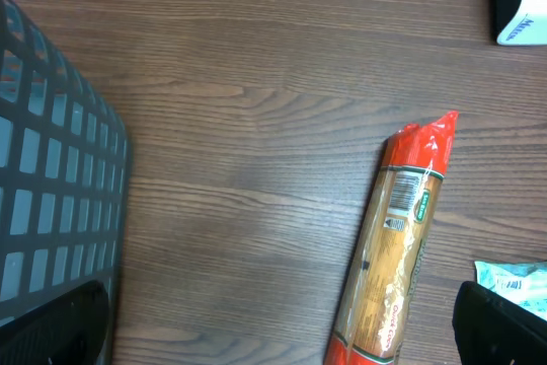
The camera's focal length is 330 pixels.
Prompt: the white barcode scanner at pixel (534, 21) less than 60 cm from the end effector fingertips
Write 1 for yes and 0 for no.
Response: 1

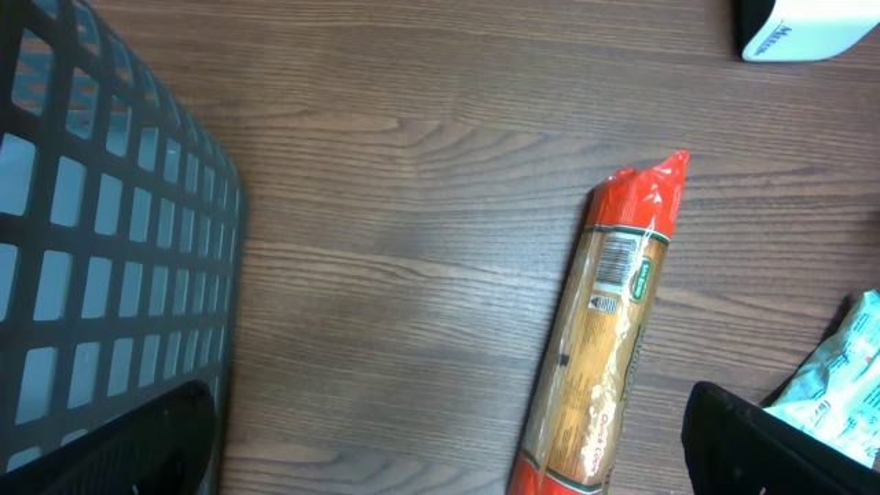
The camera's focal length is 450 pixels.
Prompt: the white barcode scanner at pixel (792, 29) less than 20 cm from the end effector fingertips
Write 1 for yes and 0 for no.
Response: 0

